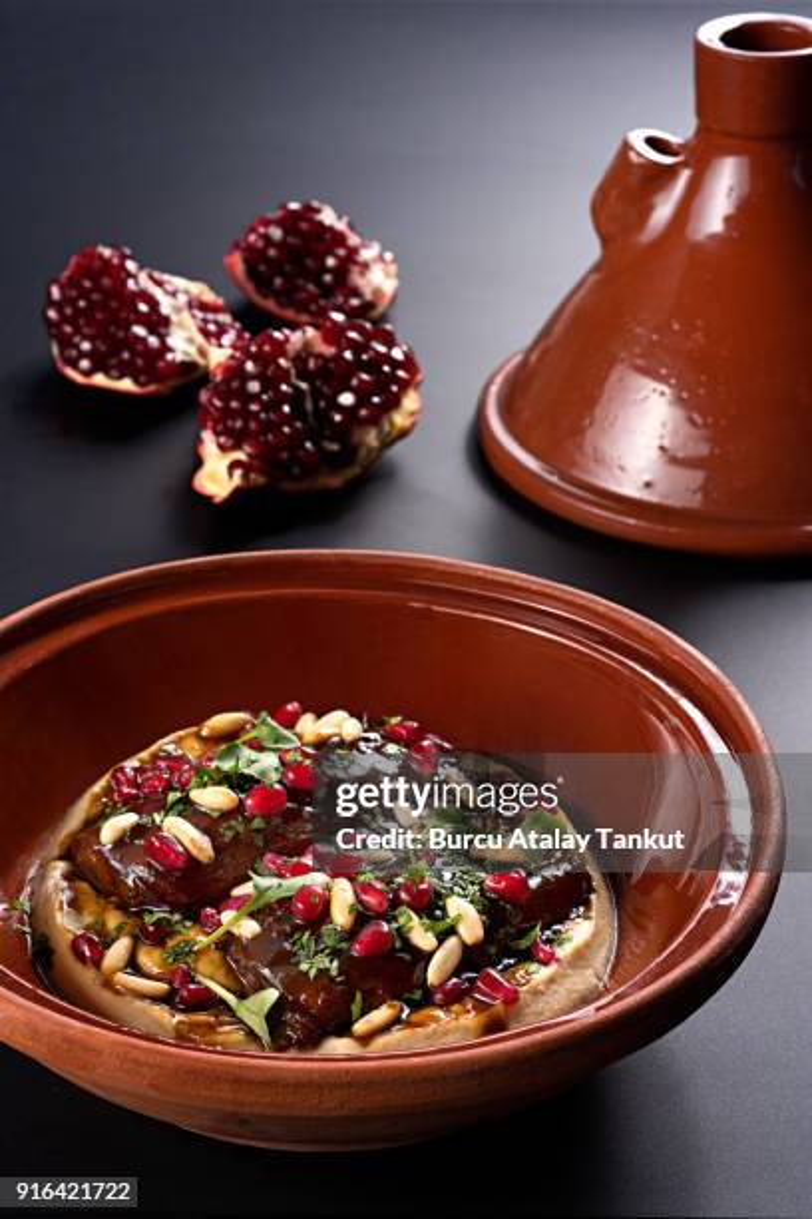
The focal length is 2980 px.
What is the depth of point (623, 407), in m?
0.93
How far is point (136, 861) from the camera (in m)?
0.71
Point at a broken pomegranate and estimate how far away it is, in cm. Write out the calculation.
Location: (305, 407)
Opposite edges: (200, 455), (414, 359)
Span in the image = √((414 − 200)² + (455 − 359)²) = 235 px
True span ≈ 7.5 cm
Depth = focal length × true span / span in the image = 2980 × 7.5 / 235 = 95.1 cm
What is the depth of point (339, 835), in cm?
70.8
